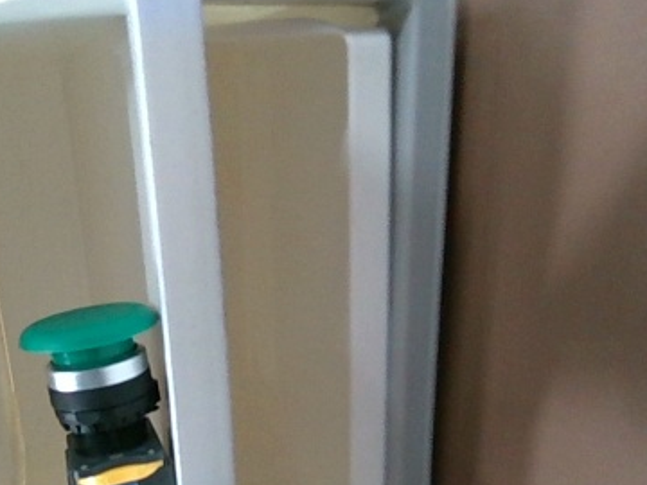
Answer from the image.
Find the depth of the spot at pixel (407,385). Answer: 21.2 centimeters
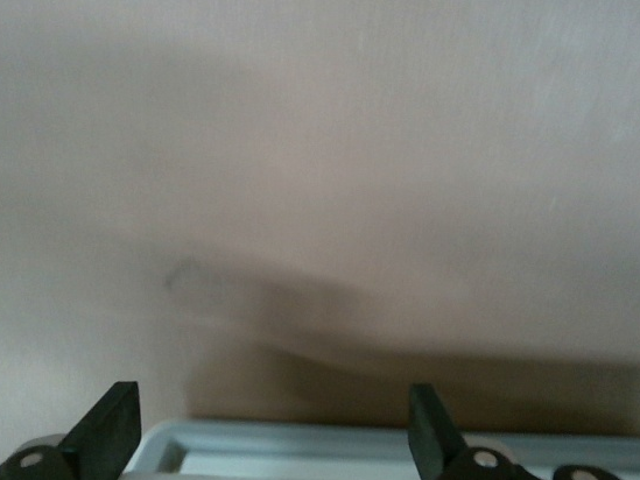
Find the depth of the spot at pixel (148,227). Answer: 19.0 centimeters
